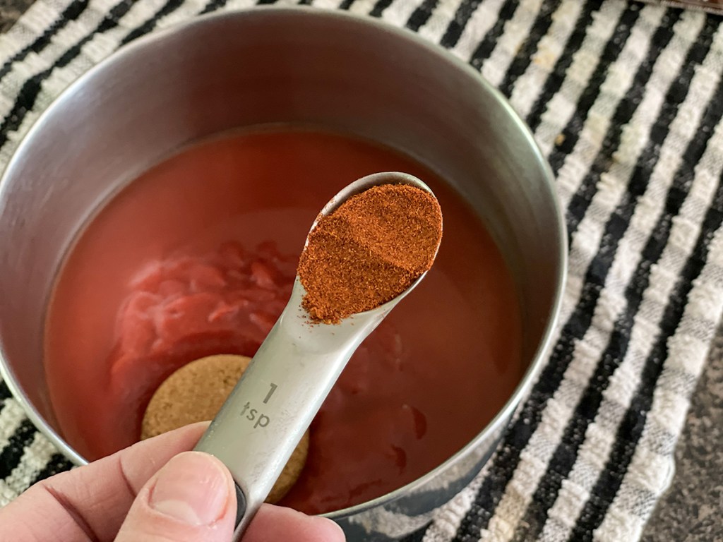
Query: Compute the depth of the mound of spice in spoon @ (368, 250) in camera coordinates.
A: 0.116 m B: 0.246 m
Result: B: 0.246 m
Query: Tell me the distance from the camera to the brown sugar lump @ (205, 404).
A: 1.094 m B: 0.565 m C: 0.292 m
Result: C: 0.292 m
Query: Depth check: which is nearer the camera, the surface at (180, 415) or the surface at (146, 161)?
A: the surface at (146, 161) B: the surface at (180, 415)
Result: B: the surface at (180, 415)
